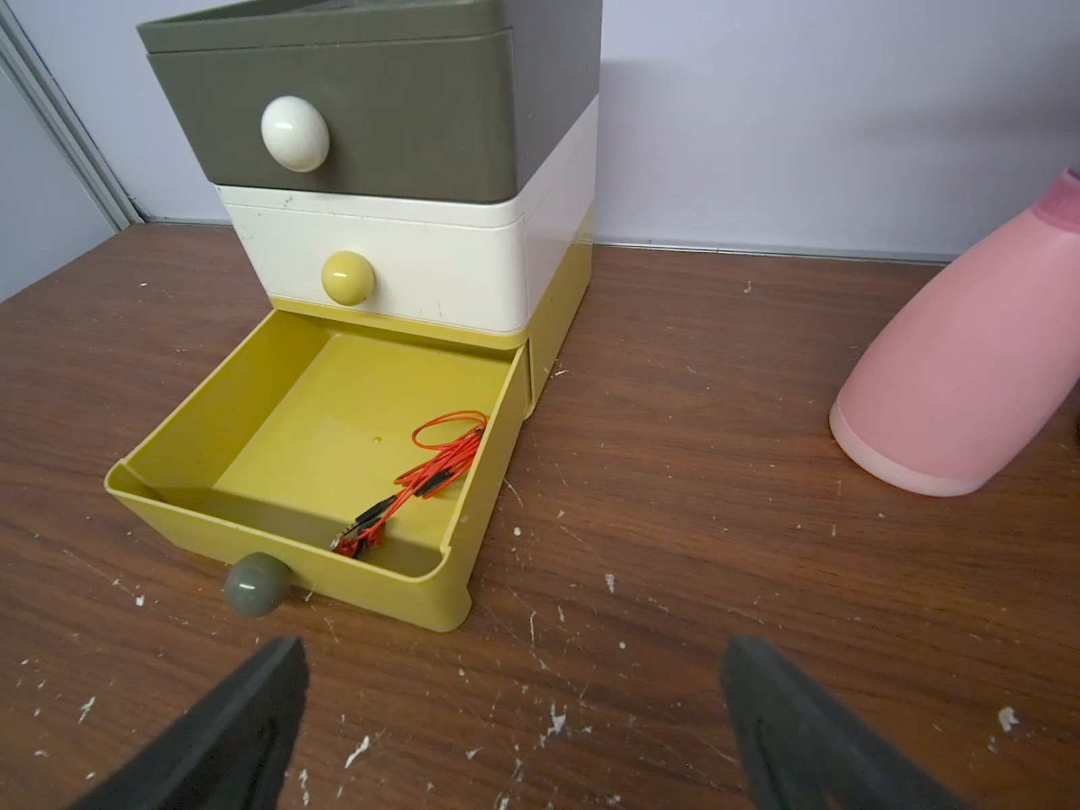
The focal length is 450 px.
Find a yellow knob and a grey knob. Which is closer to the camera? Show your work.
Yellow knob: pixel (347, 271), depth ≈ 25.9 cm
Grey knob: pixel (256, 583), depth ≈ 22.2 cm
Compare the depths: 22.2 < 25.9
Closer: grey knob
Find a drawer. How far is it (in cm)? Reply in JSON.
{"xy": [283, 445], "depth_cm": 32.8}
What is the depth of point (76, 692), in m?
0.234
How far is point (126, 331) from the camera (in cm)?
47.9
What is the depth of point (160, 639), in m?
0.249
